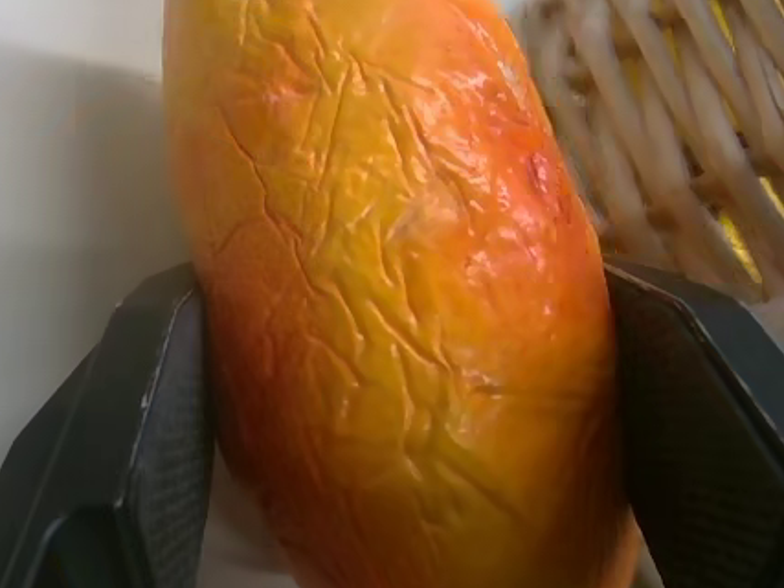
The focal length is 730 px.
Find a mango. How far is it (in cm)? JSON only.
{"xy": [388, 280], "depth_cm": 6.8}
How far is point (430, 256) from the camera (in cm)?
6.9
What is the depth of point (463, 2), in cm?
8.6
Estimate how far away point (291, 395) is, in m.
0.07
